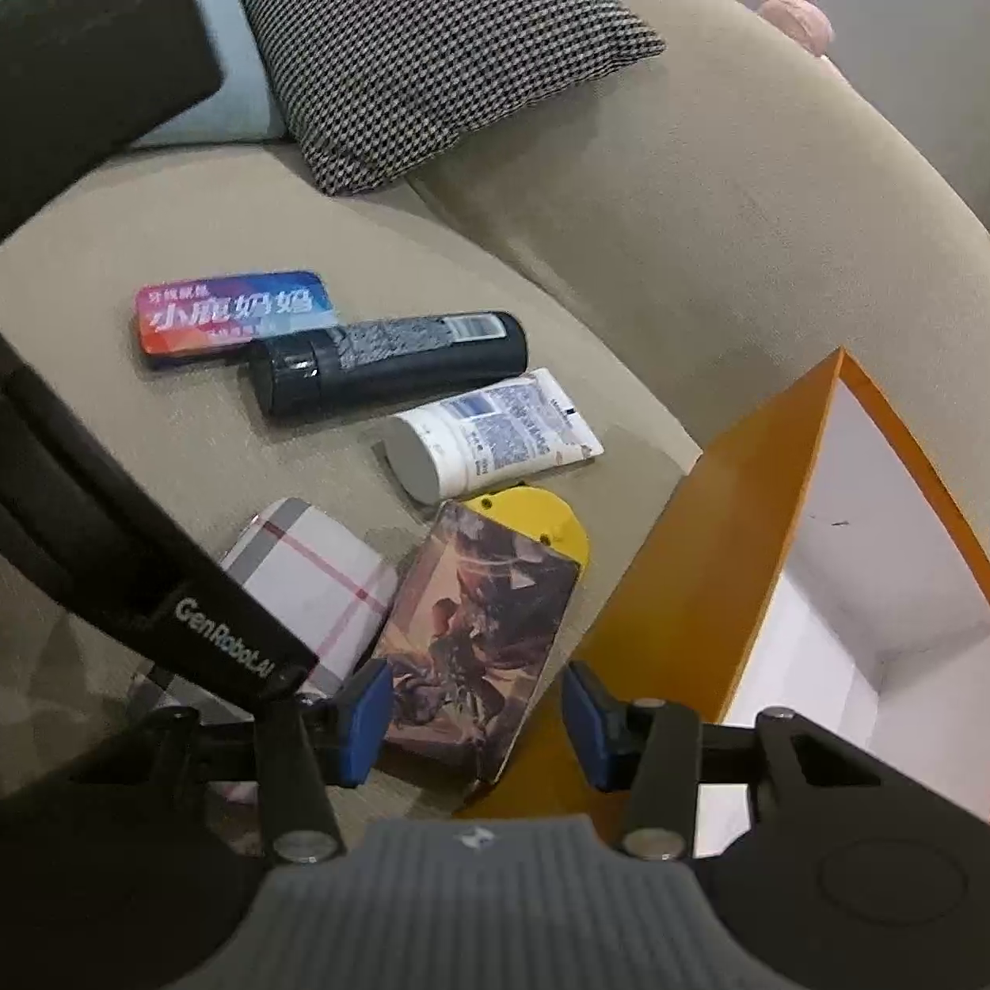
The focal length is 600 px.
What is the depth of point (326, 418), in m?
0.263
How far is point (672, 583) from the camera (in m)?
0.221
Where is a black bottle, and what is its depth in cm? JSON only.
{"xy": [388, 361], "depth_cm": 25.8}
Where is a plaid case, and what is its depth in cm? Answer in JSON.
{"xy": [313, 590], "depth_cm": 19.5}
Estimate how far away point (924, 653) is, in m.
0.315
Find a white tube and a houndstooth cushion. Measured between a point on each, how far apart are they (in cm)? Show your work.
White tube: pixel (491, 444), depth ≈ 26.4 cm
Houndstooth cushion: pixel (442, 70), depth ≈ 30.3 cm
Gap across the image ≈ 26.2 cm
Depth gap = 30.3 − 26.4 = 3.9 cm
Distance = √(gap across the image² + depth gap²) = √(26.2² + 3.9²) = 26.5 cm
